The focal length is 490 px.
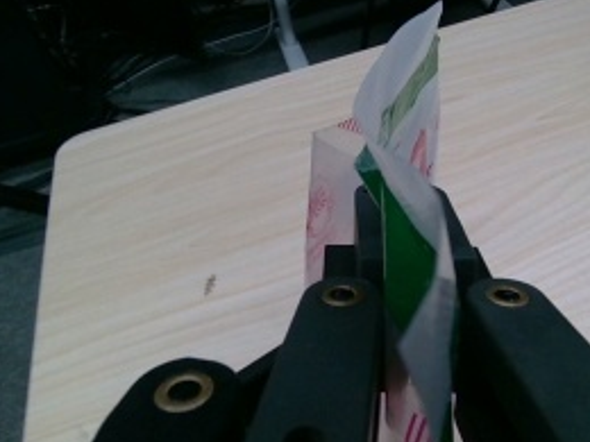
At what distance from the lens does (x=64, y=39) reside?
5.687ft

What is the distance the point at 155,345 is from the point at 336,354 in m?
0.26

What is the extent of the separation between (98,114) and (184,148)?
1.23 meters

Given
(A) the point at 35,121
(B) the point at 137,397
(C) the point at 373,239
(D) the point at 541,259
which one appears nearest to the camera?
(B) the point at 137,397

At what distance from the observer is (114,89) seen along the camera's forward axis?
175.4 cm

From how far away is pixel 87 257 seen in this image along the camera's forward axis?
366mm

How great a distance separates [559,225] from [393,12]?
98.5 cm

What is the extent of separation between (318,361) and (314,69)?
0.44m

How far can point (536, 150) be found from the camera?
0.34m

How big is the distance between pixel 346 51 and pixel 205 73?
486mm

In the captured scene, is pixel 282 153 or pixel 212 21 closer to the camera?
pixel 282 153

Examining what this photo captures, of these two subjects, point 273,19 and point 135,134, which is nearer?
point 135,134

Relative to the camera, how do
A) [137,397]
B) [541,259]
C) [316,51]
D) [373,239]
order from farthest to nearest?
1. [316,51]
2. [541,259]
3. [373,239]
4. [137,397]

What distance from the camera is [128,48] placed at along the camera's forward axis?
1.82 meters

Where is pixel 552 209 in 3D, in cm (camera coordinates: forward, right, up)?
(30.5, 17.0, 0.7)

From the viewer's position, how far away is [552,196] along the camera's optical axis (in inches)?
12.29

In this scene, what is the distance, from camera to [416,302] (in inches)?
3.08

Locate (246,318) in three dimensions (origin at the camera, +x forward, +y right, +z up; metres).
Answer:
(0.303, -0.028, -0.059)

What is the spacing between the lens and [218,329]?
302 mm

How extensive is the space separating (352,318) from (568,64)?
1.415 ft

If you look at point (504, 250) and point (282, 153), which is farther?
point (282, 153)

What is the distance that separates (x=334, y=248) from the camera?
0.10 metres

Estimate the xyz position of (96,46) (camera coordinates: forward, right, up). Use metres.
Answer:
(1.792, -0.671, 0.601)
